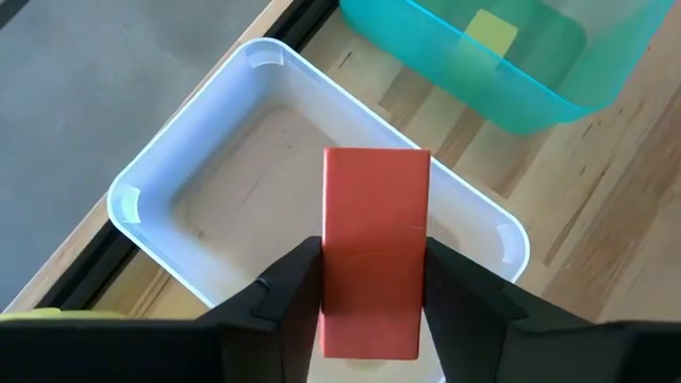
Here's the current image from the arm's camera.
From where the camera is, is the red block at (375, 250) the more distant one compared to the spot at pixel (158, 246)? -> no
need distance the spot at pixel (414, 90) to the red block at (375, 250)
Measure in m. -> Roughly 0.18 m.
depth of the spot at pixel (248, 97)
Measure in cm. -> 22 cm, roughly.
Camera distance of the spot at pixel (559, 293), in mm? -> The depth is 226 mm.
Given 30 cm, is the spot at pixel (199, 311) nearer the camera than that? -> yes
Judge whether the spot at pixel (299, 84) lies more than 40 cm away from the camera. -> no
